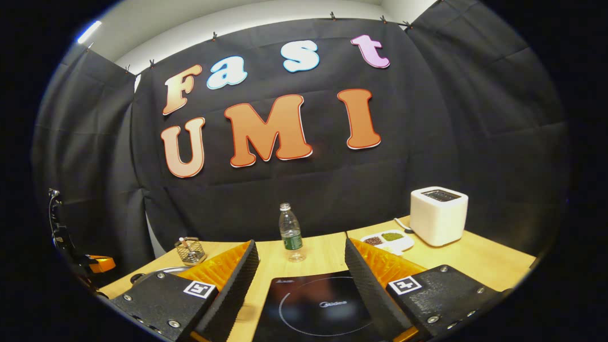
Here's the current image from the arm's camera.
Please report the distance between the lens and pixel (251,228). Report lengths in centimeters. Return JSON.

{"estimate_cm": 79.2}

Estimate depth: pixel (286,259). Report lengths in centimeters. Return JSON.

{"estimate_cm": 54.5}

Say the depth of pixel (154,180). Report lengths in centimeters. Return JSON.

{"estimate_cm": 82.3}

